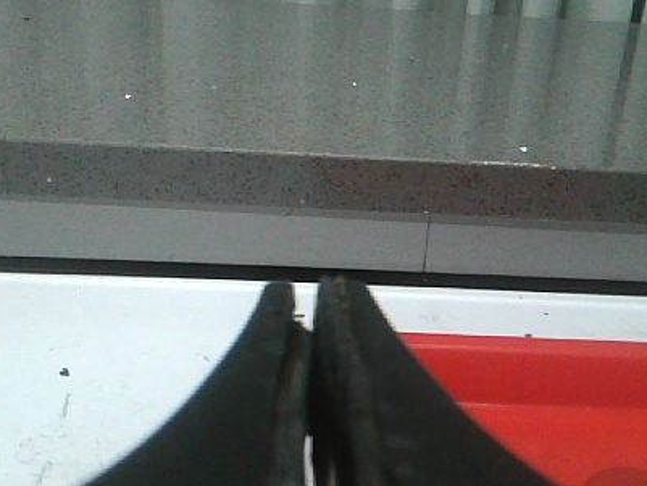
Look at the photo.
How far is pixel 581,417 from pixel 612,372?
Options: 0.030 m | 0.054 m
Answer:
0.030 m
Pixel 55,120 is how far from the camera?
Options: 0.958 m | 0.547 m
Answer:
0.547 m
Given 0.3 m, is pixel 612,372 nearer the camera than that?
Options: No | Yes
Answer:
No
